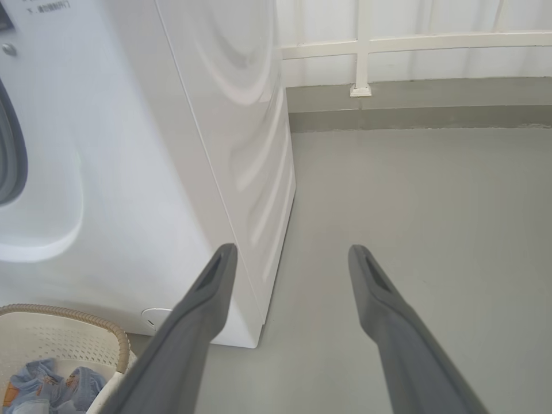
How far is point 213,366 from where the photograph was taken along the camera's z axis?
0.449 m

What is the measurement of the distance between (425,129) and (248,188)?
81.4 cm

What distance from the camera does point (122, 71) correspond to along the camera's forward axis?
7.07 inches

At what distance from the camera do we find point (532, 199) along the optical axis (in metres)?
0.635

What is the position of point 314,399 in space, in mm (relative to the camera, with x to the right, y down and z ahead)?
(56, 283, 389)

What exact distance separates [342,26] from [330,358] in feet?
3.294

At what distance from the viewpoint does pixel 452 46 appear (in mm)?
915

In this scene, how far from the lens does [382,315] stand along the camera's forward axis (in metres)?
0.076

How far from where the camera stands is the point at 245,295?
1.251 feet

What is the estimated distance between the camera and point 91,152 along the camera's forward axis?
0.733ft

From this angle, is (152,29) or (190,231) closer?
(152,29)

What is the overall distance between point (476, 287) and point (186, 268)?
503mm

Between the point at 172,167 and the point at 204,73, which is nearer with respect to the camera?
the point at 172,167

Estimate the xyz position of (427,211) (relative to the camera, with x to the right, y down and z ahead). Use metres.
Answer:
(0.359, 0.010, 0.658)

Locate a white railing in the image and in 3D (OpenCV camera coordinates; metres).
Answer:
[434, 40], at (0.509, -0.535, 0.918)

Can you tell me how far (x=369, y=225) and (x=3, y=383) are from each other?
28.96 inches

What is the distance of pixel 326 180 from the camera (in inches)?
31.79

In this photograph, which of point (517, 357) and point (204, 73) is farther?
point (517, 357)
